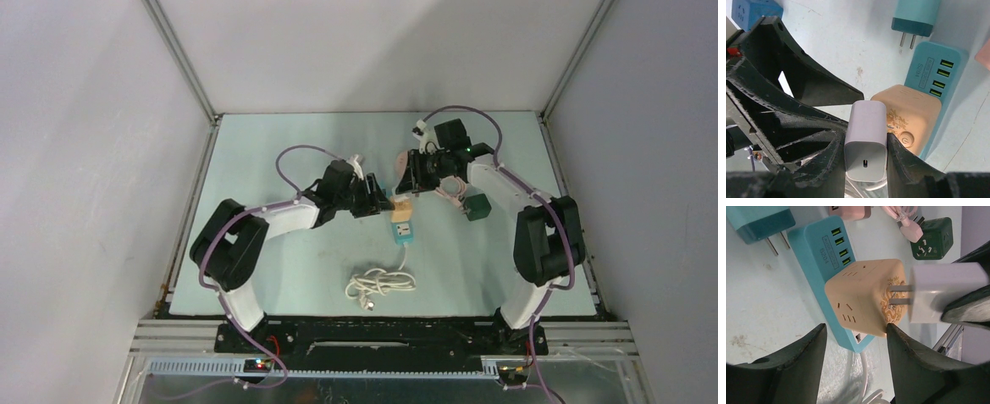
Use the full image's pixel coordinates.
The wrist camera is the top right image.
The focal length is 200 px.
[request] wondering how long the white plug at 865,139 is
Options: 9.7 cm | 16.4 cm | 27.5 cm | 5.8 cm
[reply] 5.8 cm
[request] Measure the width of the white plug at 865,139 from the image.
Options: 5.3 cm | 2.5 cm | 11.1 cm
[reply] 2.5 cm
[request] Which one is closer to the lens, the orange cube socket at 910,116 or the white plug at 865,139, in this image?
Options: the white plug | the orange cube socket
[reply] the white plug
